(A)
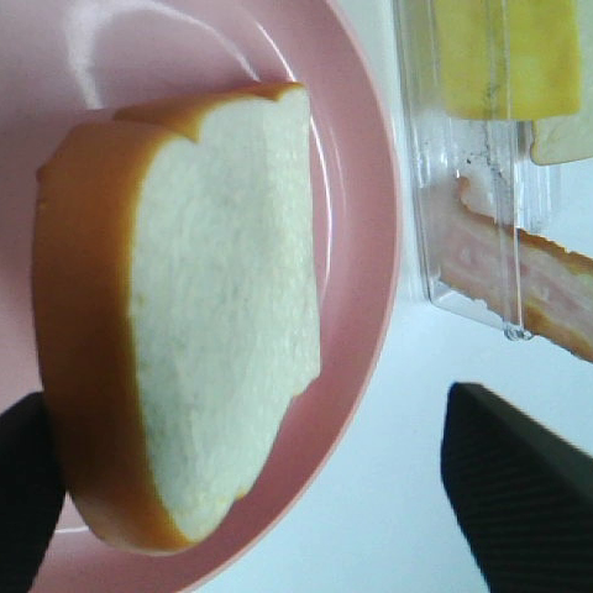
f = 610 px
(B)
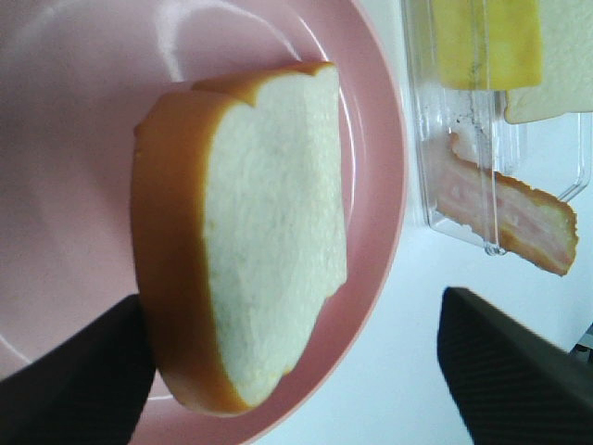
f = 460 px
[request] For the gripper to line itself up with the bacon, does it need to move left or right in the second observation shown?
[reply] right
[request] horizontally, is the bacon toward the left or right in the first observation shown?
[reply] right
